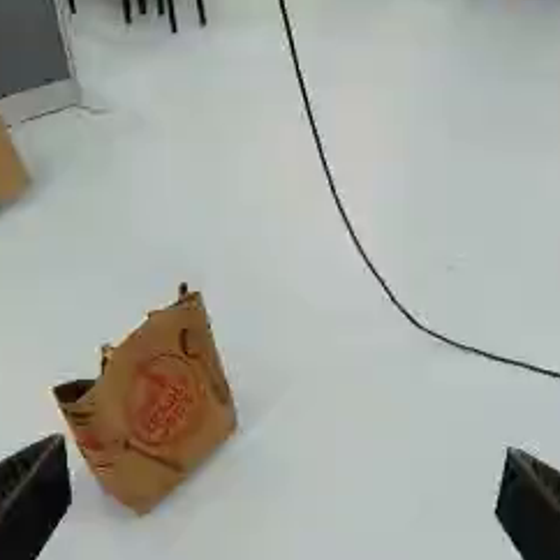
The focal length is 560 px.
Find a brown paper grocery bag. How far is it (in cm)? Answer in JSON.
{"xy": [156, 413], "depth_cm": 114.3}
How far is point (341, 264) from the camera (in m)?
1.915
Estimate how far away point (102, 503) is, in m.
1.196
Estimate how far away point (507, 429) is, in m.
1.366
